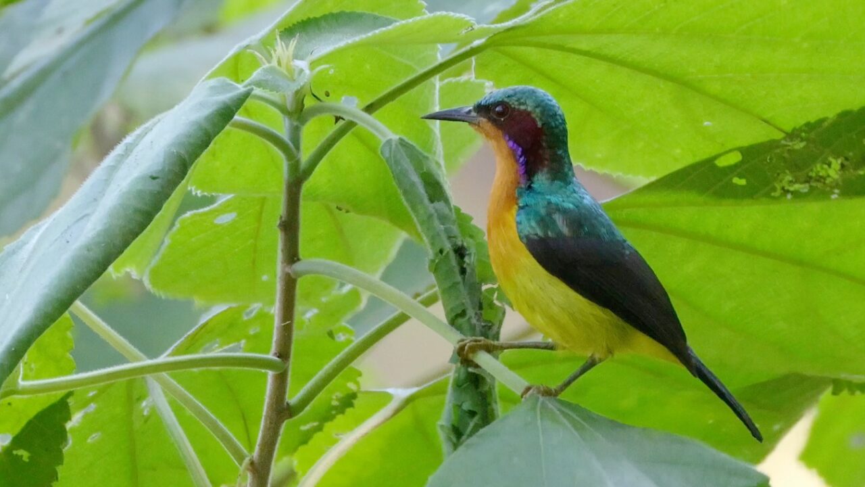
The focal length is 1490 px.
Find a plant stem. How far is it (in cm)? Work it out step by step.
Position in the image: (411, 311)
Edges: (300, 261), (527, 382)
Span in the image = sqrt((527 - 300)^2 + (382 - 261)^2) = 257 px
True span ≈ 5.1 cm
Depth = focal length * true span / span in the image = 1490 * 5.1 / 257 = 29.6 cm
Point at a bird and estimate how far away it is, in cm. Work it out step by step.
Position in the image: (567, 249)
Edges: (476, 104), (757, 439)
Span in the image = sqrt((757 - 476)^2 + (439 - 104)^2) = 437 px
True span ≈ 10.1 cm
Depth = focal length * true span / span in the image = 1490 * 10.1 / 437 = 34.4 cm
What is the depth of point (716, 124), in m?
0.36
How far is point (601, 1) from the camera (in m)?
0.32
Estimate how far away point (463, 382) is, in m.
0.30
